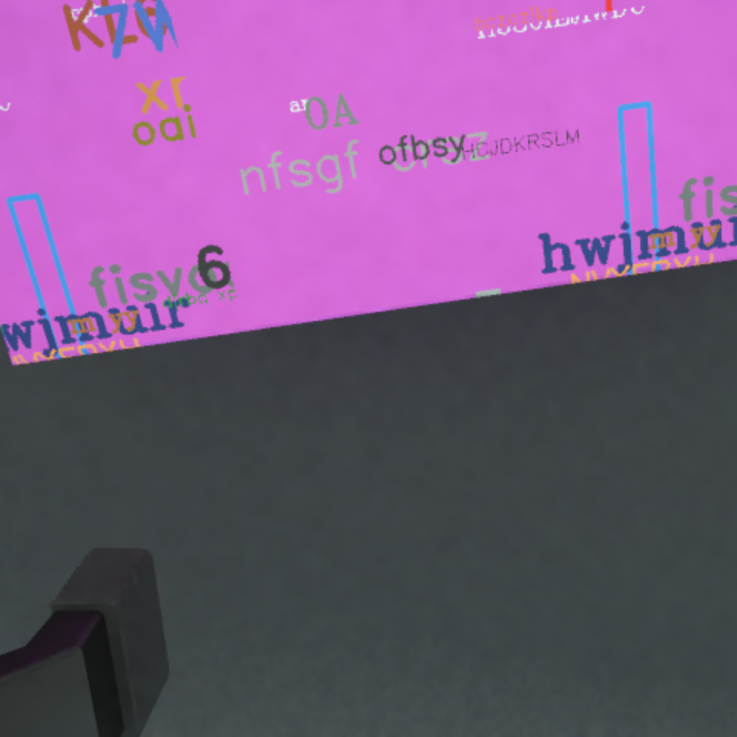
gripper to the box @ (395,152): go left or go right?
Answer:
left
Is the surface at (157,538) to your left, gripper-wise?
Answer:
yes
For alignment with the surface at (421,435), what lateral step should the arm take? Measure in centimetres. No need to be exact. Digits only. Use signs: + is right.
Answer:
-1
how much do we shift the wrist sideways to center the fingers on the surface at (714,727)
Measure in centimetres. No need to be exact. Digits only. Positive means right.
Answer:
7
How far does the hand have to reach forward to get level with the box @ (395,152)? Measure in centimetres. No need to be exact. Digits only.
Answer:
2
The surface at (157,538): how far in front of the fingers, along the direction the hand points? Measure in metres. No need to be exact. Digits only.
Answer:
0.07
